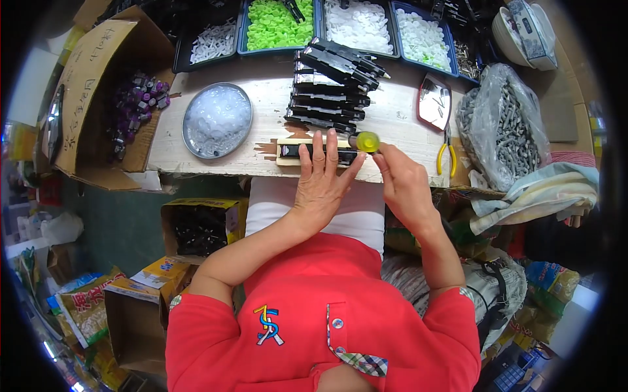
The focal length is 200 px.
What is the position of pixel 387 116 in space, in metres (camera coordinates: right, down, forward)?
(0.148, -0.135, 0.336)

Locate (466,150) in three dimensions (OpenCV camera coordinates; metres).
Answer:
(0.344, -0.083, 0.329)

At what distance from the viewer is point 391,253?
37.22 inches

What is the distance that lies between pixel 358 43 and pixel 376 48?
0.034 meters

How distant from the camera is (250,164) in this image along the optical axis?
340 mm

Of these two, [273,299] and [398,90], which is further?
[398,90]

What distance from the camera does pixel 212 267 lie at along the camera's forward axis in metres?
0.280

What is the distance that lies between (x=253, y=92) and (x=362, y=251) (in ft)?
1.284

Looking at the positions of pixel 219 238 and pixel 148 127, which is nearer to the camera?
pixel 148 127

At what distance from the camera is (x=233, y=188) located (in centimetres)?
105.9

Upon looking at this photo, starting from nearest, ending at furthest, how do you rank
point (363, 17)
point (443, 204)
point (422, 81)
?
point (363, 17)
point (422, 81)
point (443, 204)

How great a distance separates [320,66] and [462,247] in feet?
2.392

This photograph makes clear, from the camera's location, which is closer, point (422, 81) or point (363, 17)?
point (363, 17)

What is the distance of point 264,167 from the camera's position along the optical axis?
13.37 inches

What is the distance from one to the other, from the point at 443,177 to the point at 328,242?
0.905 feet

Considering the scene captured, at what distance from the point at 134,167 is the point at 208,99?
9.54 inches

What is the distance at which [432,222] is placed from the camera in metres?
0.215

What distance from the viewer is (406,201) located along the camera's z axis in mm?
210

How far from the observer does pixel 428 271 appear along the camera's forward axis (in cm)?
26.3

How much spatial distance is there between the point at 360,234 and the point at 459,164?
0.278m

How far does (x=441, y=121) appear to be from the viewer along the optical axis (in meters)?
0.334

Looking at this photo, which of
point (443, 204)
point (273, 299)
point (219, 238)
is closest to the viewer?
point (273, 299)

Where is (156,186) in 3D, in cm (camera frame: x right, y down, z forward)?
(-31.9, -0.6, 34.1)
